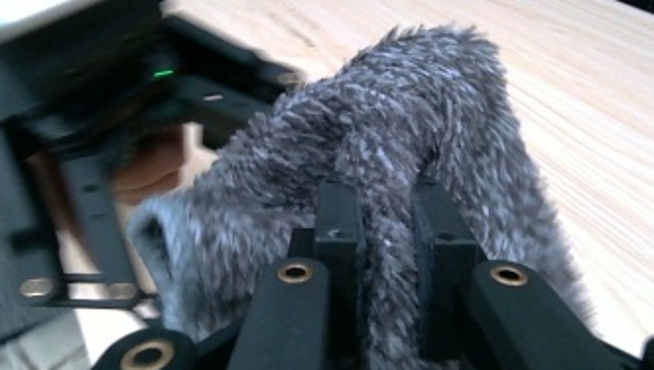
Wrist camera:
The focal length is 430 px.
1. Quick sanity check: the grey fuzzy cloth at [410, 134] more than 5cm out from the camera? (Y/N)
Y
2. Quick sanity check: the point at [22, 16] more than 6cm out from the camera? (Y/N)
Y
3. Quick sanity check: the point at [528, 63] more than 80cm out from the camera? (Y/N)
N
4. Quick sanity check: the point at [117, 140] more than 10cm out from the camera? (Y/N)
Y
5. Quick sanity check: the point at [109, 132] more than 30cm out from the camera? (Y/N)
N
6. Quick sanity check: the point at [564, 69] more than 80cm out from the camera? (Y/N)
N
